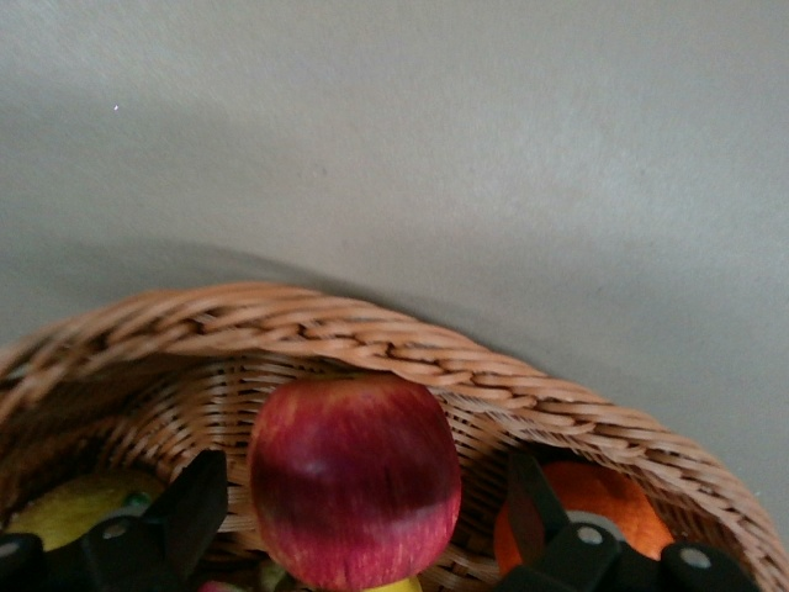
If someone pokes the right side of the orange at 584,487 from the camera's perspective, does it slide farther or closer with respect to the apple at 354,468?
closer
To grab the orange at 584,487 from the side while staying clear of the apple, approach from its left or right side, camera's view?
right
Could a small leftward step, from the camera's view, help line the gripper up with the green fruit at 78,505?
yes
